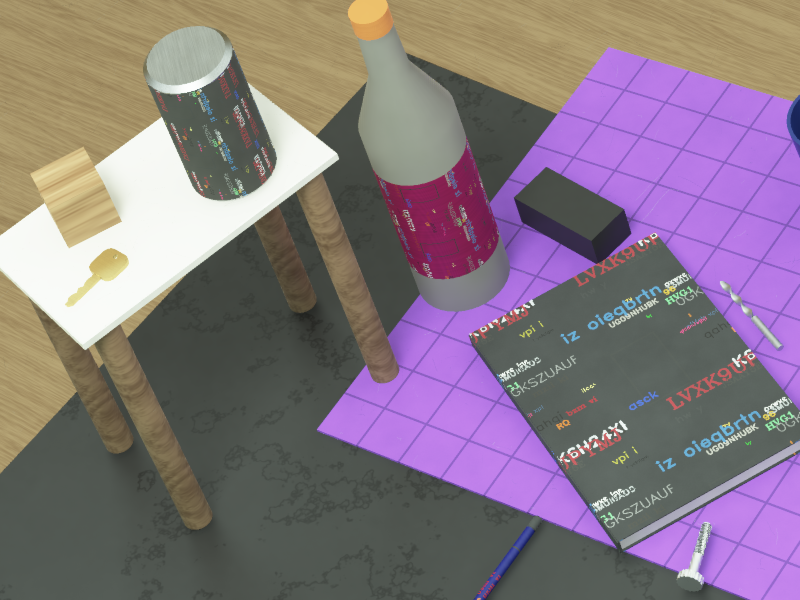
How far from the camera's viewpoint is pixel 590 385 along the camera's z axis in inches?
96.51

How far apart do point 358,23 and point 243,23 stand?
61.10 inches

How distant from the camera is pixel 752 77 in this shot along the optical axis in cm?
361.7

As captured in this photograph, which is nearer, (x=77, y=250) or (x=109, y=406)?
(x=77, y=250)

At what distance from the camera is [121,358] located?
2.325 metres

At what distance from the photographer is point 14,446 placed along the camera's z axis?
353.4 centimetres

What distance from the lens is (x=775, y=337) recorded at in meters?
2.447

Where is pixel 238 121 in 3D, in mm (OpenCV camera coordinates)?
(-115, -127, 2294)

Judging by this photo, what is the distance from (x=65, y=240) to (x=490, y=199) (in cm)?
42.4

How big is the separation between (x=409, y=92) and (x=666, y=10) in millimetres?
1367

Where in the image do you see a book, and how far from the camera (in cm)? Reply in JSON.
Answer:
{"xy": [640, 391], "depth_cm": 243.5}

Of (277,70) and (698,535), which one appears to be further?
(277,70)

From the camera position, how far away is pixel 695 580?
2308 mm

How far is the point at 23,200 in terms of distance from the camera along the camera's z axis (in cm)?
378.5

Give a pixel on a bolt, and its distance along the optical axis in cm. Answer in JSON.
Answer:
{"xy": [691, 574], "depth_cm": 230.8}

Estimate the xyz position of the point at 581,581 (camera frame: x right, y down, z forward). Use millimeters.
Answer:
(133, 206, 2355)

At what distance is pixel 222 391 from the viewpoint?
2565 millimetres

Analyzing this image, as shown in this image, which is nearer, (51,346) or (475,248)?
(475,248)

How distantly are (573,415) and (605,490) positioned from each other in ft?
0.259
